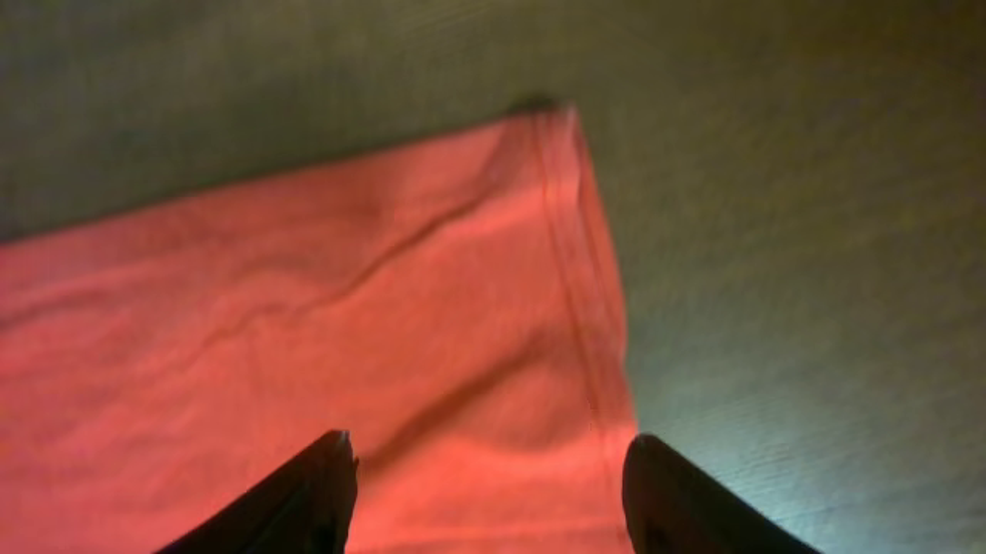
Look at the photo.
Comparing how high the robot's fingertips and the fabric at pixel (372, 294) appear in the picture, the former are lower.
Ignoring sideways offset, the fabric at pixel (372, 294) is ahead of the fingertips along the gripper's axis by 11 centimeters.
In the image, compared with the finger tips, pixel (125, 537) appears lower.
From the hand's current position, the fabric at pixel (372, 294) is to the left.
